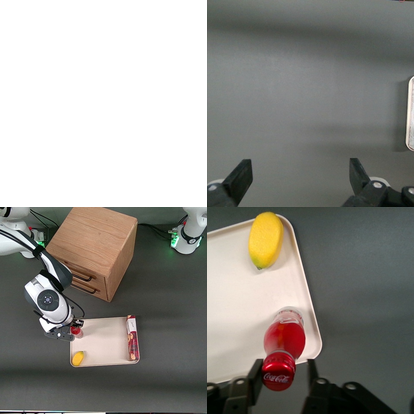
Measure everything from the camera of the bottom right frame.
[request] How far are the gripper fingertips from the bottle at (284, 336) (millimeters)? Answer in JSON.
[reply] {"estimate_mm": 35}
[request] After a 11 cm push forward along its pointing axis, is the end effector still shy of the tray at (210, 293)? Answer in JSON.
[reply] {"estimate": true}
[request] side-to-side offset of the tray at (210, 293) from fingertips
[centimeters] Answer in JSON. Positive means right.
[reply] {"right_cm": -13.8}
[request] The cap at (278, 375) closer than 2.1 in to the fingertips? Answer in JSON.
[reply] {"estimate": true}
